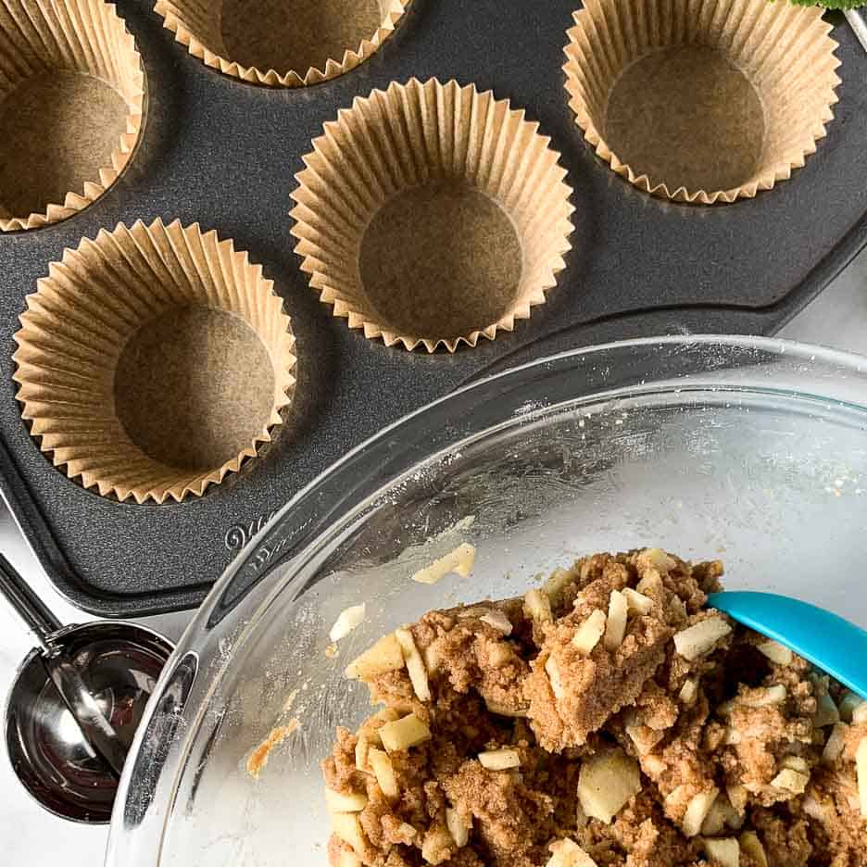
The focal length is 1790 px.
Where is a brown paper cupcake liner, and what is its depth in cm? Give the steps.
Position in the image: (155, 362)
Endpoints: (51, 457), (256, 264)
Size in pixels = sqrt((256 - 51)**2 + (457 - 264)**2) = 282 px
Actual size ~ 7.3 cm
Depth = focal length * actual size / size in pixels = 1790 * 7.3 / 282 = 46.3 cm
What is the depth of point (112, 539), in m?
0.443
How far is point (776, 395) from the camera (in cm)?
41.4
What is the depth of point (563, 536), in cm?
42.5
